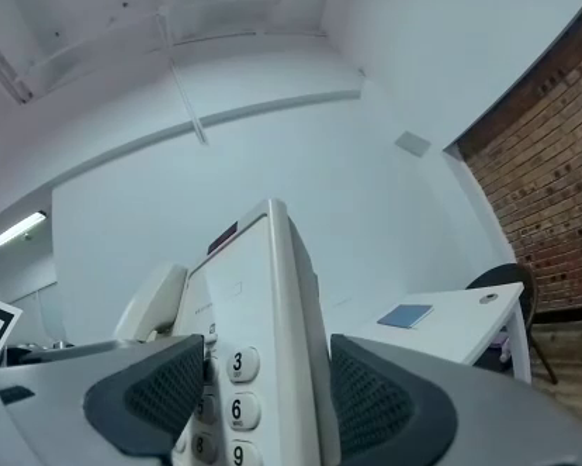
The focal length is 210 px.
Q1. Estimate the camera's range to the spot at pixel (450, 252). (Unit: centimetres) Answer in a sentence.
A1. In camera coordinates, the spot at pixel (450, 252) has a depth of 122.6 cm.

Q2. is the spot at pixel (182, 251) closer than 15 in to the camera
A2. No

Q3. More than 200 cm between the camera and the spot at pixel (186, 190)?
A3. No

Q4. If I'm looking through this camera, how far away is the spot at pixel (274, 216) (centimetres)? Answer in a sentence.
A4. In camera coordinates, the spot at pixel (274, 216) has a depth of 11.2 cm.

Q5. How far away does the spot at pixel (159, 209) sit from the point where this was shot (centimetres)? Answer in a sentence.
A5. The spot at pixel (159, 209) appears at a camera distance of 95.6 cm.

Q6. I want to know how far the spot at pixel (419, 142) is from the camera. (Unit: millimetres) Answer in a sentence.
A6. The spot at pixel (419, 142) is at a depth of 1325 mm.

